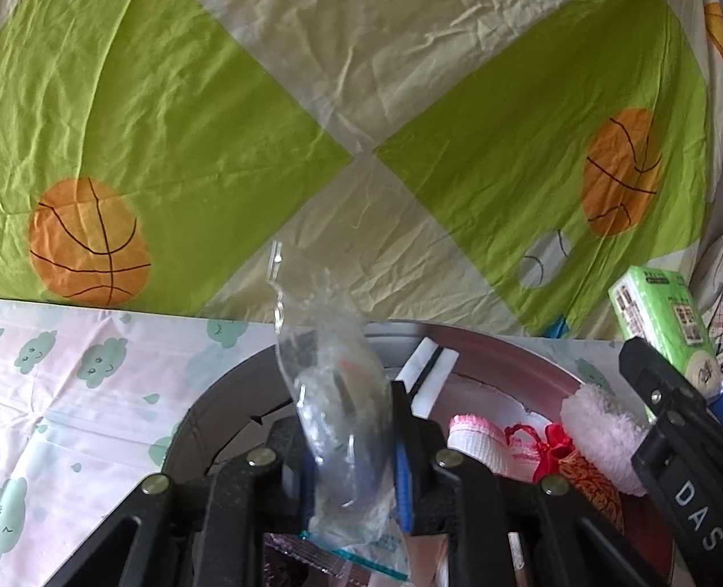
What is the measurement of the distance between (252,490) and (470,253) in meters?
0.309

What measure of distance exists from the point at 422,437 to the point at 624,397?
35.3cm

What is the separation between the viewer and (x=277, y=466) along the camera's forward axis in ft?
0.243

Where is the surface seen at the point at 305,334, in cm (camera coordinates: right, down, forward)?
(-1.5, 1.1, 9.0)

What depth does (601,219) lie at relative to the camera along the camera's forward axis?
12.43 inches

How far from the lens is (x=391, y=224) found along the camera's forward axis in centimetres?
30.6

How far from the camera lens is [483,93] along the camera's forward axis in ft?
0.788

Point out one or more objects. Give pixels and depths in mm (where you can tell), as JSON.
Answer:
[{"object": "crumpled clear plastic bag", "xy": [334, 399]}, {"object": "round metal basin", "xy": [228, 388], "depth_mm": 177}]

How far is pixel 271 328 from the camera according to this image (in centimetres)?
32.4

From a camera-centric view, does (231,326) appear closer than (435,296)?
Yes

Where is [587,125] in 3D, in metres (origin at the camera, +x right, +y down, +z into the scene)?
(0.230, -0.172, 0.270)

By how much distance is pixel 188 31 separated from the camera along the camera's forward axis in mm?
172

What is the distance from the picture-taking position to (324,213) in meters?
0.285

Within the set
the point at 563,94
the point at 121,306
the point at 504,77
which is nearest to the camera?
the point at 504,77

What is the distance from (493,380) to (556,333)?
195mm

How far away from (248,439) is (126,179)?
218 millimetres

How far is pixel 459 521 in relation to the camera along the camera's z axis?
2.28 inches
